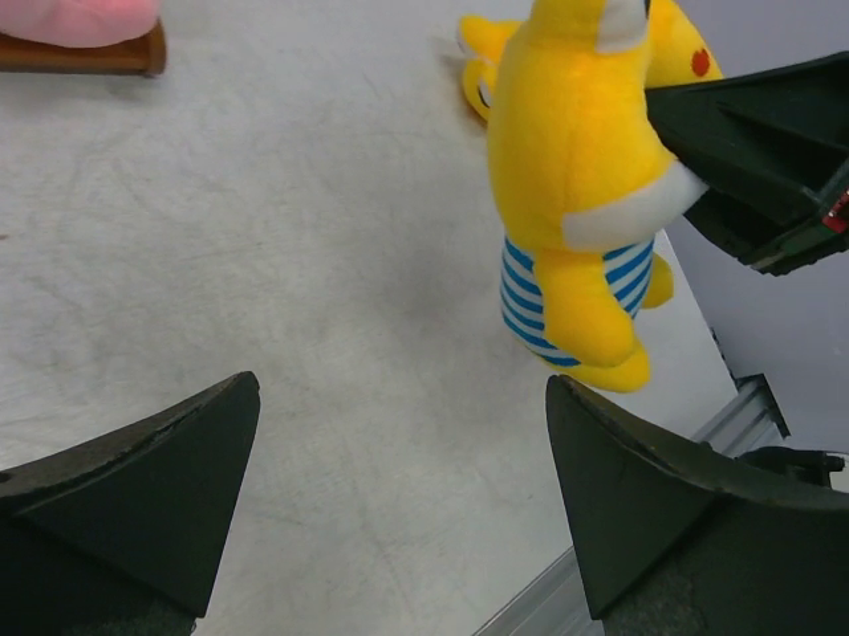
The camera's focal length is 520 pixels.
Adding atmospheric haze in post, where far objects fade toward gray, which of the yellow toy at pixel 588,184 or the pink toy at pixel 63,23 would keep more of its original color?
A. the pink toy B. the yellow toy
B. the yellow toy
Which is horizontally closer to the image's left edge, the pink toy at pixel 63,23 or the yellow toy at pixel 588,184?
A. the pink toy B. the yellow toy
A. the pink toy
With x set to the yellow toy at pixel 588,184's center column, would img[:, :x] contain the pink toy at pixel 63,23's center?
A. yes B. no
A. yes
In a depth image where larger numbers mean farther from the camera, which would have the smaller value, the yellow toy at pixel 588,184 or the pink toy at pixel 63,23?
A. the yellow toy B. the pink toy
A. the yellow toy
